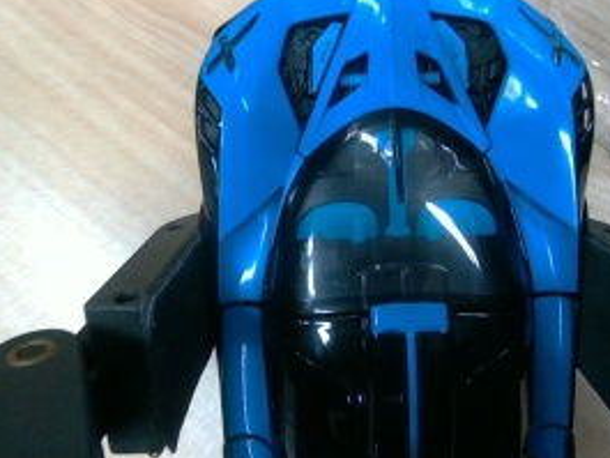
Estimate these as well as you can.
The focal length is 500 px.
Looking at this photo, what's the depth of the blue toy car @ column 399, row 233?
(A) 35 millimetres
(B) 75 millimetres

B

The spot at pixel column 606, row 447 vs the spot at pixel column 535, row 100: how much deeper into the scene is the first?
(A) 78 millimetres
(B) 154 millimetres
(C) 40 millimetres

C

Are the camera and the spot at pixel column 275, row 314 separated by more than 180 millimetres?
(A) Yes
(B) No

B

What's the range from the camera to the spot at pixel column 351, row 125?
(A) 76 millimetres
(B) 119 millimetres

A

